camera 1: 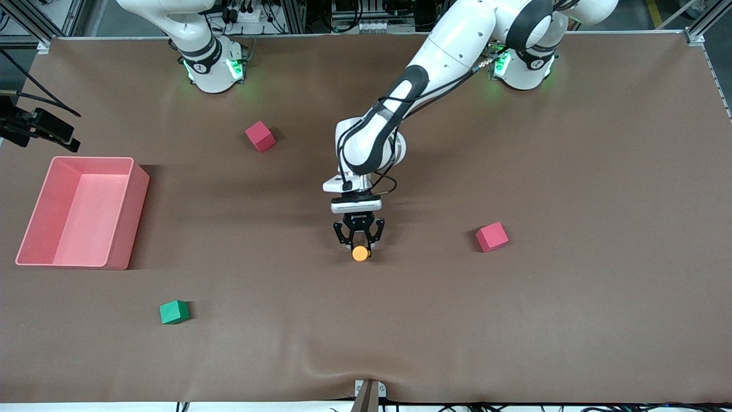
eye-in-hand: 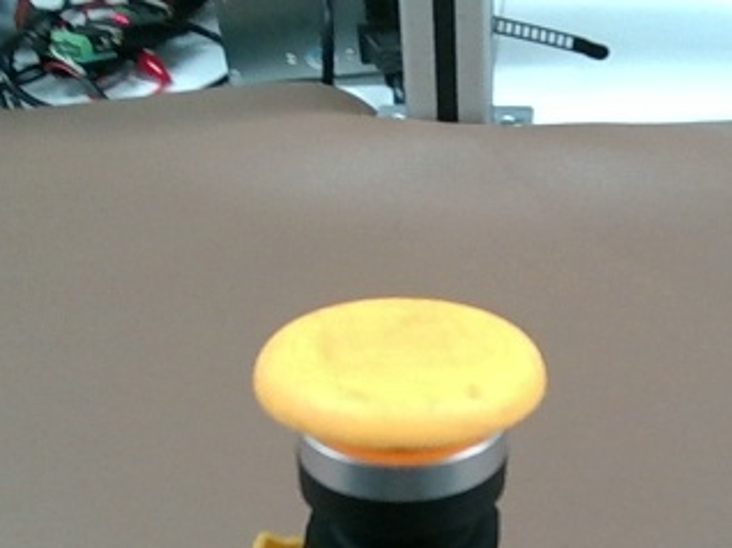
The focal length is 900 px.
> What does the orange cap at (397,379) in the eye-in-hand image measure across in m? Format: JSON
{"answer_m": 0.040}
